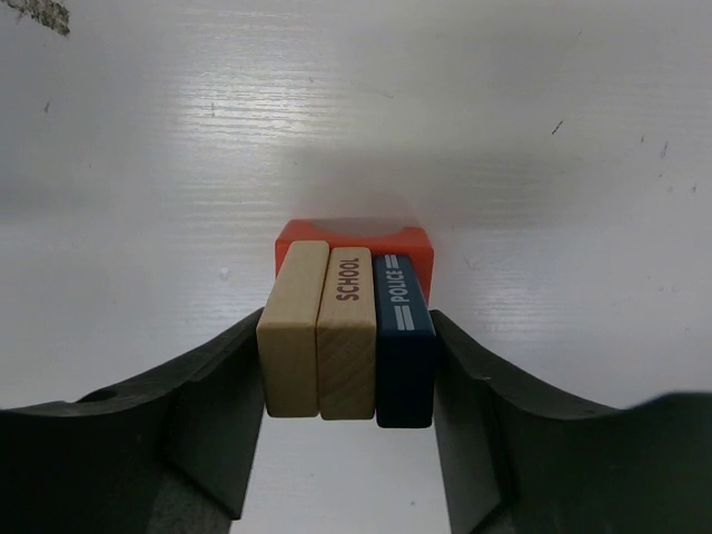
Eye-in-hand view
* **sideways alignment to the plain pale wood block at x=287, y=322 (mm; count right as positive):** -13
